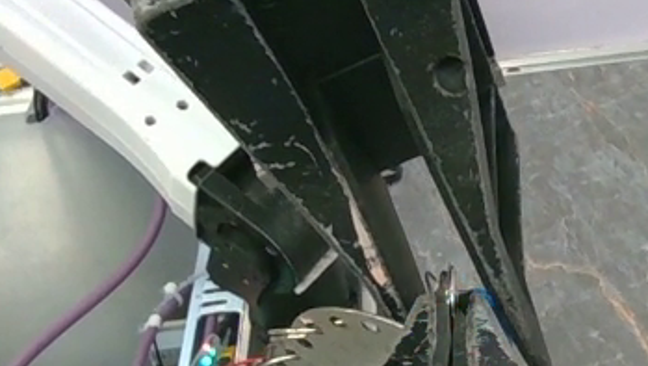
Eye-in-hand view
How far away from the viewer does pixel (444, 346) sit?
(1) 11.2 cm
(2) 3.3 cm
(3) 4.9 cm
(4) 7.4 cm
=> 1
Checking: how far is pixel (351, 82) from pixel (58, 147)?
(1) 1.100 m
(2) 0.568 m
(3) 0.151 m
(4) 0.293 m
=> 2
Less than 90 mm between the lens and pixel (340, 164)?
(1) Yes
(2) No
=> 2
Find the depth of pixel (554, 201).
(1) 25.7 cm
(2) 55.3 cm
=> 2
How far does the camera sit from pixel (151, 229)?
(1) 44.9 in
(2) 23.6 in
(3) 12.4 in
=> 2
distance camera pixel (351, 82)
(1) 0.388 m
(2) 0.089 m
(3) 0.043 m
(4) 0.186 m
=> 4
